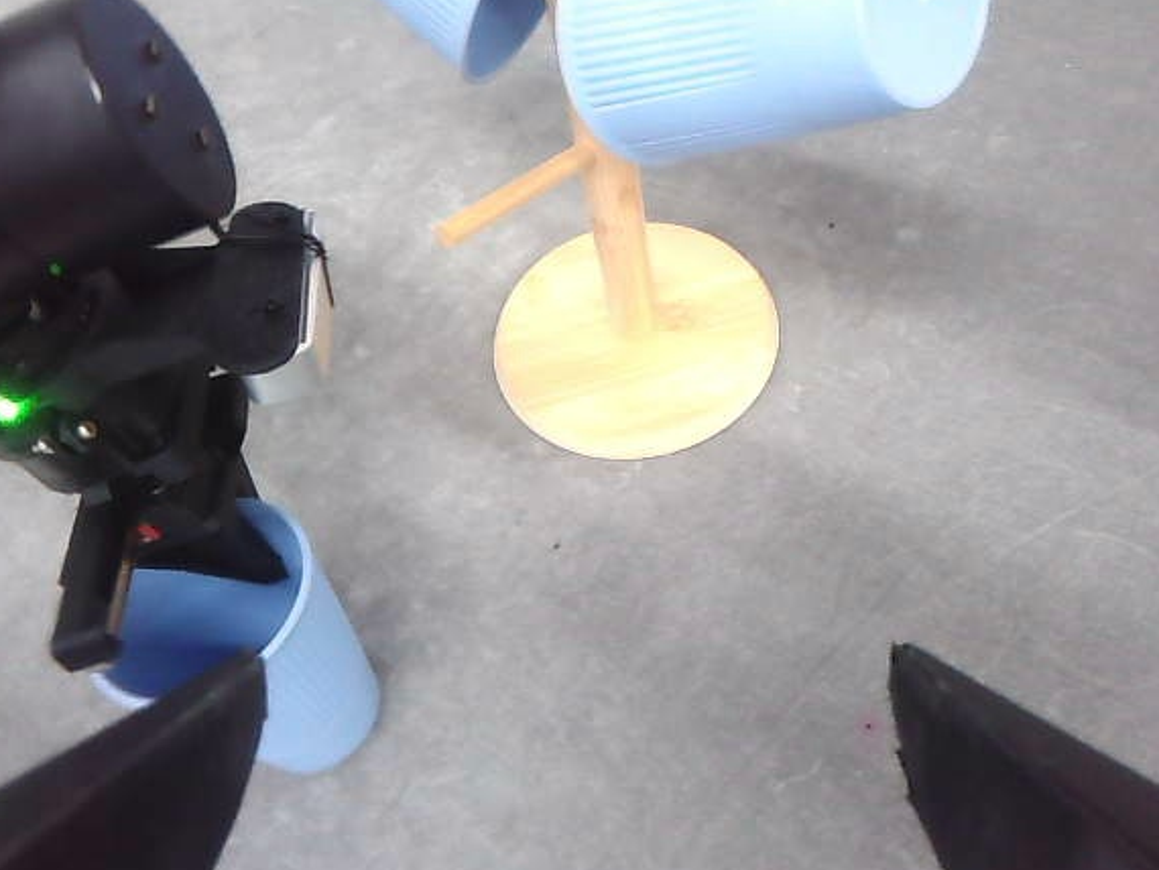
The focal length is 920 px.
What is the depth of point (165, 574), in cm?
31.9
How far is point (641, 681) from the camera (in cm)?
40.1
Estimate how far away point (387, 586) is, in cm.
44.3
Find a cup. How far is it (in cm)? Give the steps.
Pixel: (686, 66)
Edge pixels: (562, 69), (970, 69)
Size in the image = 970 - 562 = 408 px
Physical size ≈ 12.1 cm
Distance = focal length × physical size / size in the image = 920 × 12.1 / 408 = 27.3 cm
